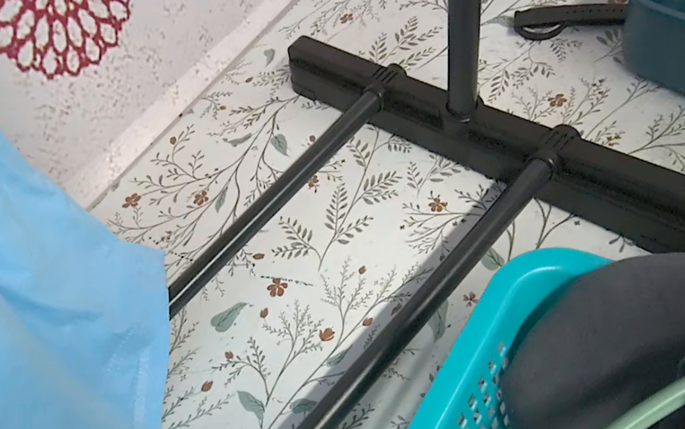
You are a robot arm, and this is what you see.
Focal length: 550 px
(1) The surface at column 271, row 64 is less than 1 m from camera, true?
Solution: Yes
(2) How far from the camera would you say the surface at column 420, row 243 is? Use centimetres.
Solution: 43.6 cm
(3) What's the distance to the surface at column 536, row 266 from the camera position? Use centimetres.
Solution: 27.9 cm
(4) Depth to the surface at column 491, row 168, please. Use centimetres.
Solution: 45.8 cm
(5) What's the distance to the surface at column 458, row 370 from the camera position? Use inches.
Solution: 10.0 in
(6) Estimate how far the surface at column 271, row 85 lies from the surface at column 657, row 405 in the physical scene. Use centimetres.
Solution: 46.8 cm
